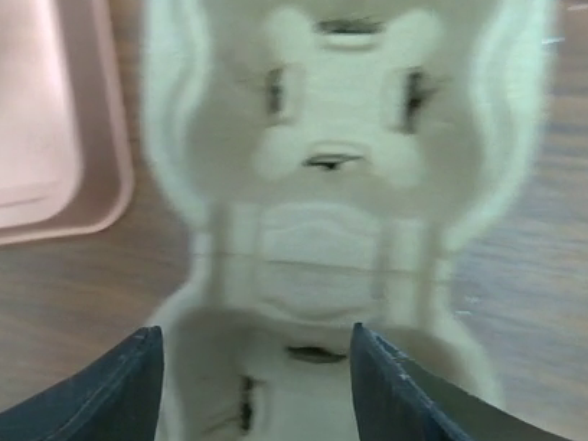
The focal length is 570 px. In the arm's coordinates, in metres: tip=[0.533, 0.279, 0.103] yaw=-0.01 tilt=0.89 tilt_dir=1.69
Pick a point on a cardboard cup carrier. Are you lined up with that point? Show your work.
Cardboard cup carrier: at (342, 72)
Going straight down, the gripper lands at: (268, 328)
Error right in the picture ≈ 0.022 m
Error up in the picture ≈ 0.084 m
Picture right, in the arm's axes = (cos(yaw), sin(yaw)) = (cos(-0.01), sin(-0.01)) = (1.000, -0.010)
Picture up, in the arm's axes = (-sin(yaw), cos(yaw)) = (0.010, 1.000)
Move = error right × picture right + error up × picture up = 0.022 × (1.000, -0.010) + 0.084 × (0.010, 1.000) = (0.023, 0.084) m
New position = tip + move = (0.533, 0.279) + (0.023, 0.084) = (0.556, 0.363) m
Length of the move = √(0.023² + 0.084²) = 0.087 m
Lined up (within 0.02 m)? 0.087 ≥ 0.02, so no
